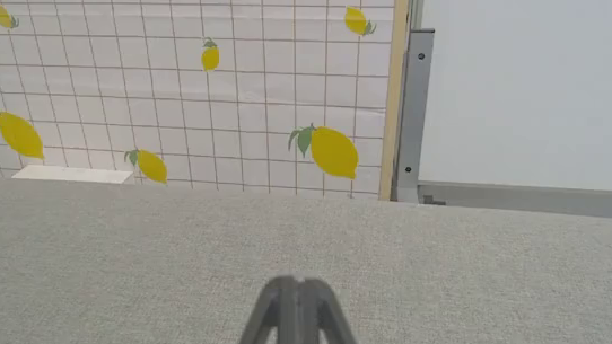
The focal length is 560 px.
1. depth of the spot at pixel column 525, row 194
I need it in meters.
roughly 1.148 m
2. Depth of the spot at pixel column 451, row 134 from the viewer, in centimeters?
roughly 111.9 cm
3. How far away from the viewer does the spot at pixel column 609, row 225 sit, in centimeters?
roughly 43.7 cm
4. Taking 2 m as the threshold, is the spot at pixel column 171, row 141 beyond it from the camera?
no
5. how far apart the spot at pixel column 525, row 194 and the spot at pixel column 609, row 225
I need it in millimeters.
roughly 741 mm
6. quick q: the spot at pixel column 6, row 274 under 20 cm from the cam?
no
